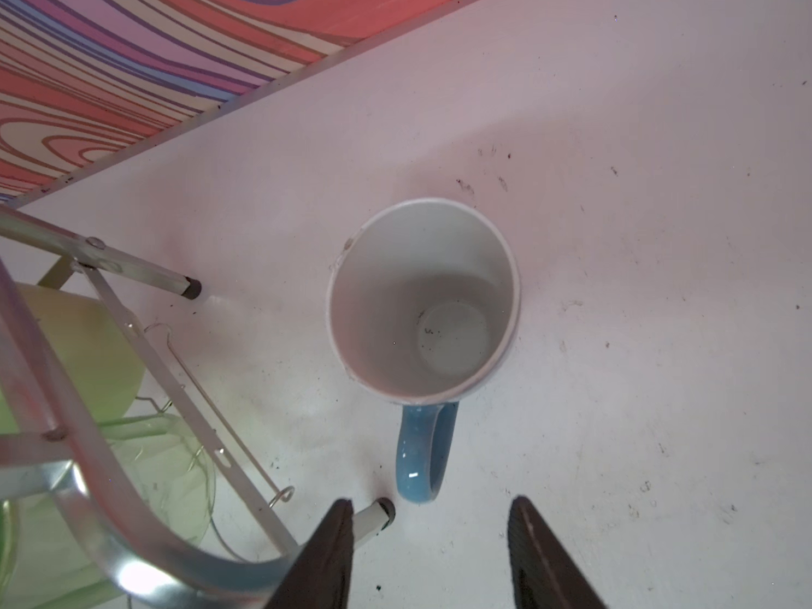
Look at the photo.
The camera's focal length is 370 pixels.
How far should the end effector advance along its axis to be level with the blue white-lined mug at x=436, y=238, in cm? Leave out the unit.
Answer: 11.7
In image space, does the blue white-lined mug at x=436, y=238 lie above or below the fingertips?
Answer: above
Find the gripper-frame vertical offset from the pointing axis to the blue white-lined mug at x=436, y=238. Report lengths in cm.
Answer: up 3.5
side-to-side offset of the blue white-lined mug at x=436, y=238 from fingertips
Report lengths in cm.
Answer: right 0.8
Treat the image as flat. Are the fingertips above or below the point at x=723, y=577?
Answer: above
